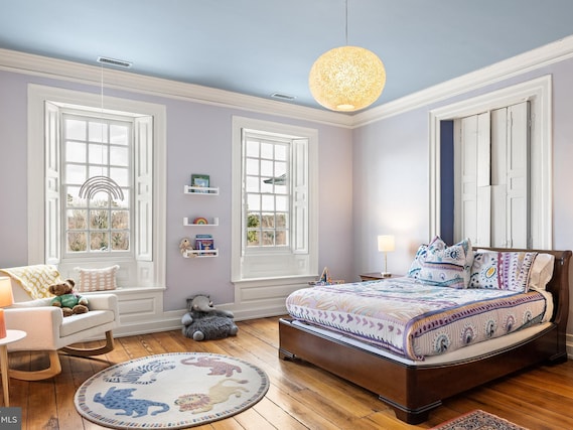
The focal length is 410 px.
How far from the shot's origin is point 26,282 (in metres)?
3.43

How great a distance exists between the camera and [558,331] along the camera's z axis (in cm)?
358

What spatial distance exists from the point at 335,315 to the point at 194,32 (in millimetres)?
2599

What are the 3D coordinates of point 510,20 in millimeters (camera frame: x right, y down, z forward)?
(1780, -1549, 3298)

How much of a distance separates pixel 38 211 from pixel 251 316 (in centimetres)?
270

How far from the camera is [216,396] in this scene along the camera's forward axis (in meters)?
2.79

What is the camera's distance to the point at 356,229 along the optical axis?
6.04m

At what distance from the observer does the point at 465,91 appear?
4.60 meters

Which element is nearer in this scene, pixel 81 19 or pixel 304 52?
pixel 81 19

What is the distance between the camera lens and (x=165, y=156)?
4.60 m

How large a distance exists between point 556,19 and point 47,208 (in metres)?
4.85

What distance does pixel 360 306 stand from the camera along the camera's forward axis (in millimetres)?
2952

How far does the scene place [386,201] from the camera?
218 inches

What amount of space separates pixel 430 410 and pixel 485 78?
135 inches

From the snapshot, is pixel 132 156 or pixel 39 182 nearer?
pixel 39 182

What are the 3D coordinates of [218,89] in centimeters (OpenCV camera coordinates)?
(-83, -152, 487)

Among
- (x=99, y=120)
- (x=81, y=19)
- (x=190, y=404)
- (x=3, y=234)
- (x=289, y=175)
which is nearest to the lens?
(x=190, y=404)

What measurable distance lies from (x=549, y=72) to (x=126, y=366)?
4.64m

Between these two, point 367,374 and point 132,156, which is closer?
point 367,374

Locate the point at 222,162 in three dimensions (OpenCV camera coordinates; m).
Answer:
(-0.80, -0.65, 5.00)

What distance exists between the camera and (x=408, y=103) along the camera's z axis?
5.20 meters

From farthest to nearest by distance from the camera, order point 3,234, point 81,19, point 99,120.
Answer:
point 99,120, point 3,234, point 81,19

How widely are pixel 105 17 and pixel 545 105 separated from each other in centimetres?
398
